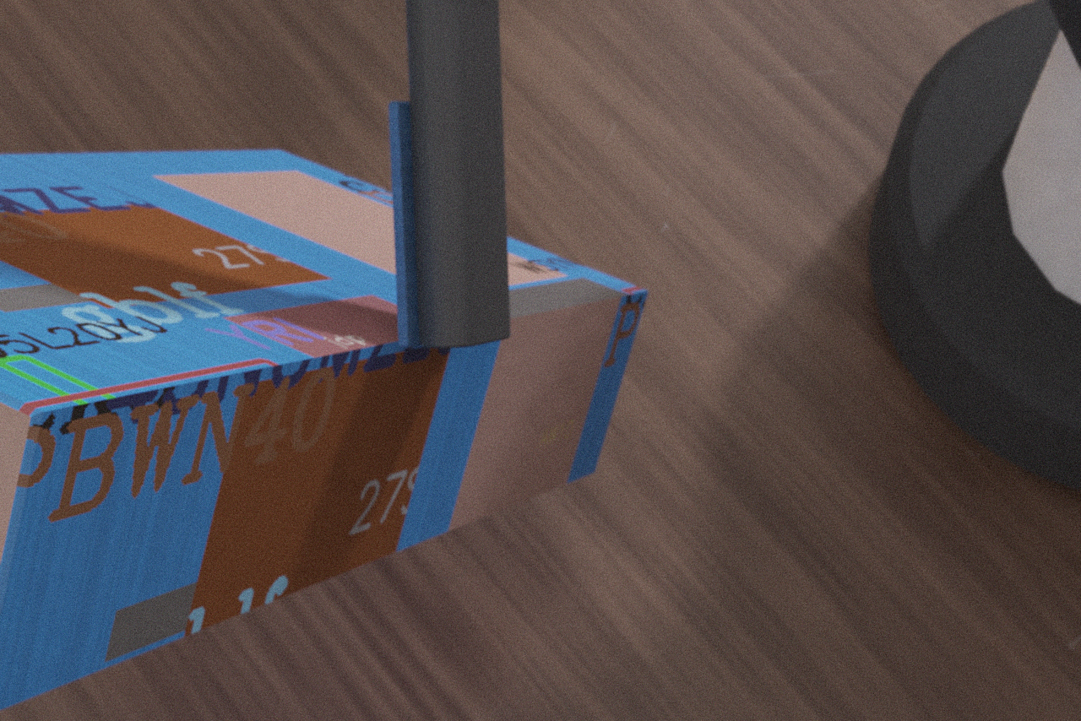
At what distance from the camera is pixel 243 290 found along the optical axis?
258mm

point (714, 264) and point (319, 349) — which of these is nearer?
point (319, 349)

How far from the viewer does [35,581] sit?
20.0cm

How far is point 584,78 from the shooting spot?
0.44m

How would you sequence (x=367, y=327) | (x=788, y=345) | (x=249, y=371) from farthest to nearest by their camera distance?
(x=788, y=345), (x=367, y=327), (x=249, y=371)

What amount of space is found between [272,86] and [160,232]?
17.2cm

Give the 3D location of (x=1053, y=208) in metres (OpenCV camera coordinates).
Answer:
(0.105, -0.031, 0.362)

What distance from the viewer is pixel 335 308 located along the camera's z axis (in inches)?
10.33

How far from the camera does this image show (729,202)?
42.6 cm

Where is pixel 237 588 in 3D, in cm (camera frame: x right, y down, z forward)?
(-4.1, 3.1, 24.0)

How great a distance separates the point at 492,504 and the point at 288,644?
94 millimetres

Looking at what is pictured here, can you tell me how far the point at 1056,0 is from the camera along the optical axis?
1.045 feet

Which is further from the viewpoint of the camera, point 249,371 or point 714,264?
point 714,264

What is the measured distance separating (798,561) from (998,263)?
0.08 metres

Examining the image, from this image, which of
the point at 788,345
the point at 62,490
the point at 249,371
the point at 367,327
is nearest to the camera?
the point at 62,490

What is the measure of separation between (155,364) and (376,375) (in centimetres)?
4.4

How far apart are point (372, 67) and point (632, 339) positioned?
0.461 ft

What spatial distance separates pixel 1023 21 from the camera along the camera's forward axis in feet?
1.33

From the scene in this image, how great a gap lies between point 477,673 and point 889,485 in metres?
0.10

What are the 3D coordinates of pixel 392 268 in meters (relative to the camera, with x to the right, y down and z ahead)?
(-0.025, -0.015, 0.296)

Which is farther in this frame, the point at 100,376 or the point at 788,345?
the point at 788,345

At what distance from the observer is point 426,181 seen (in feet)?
0.82

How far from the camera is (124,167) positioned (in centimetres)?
31.4
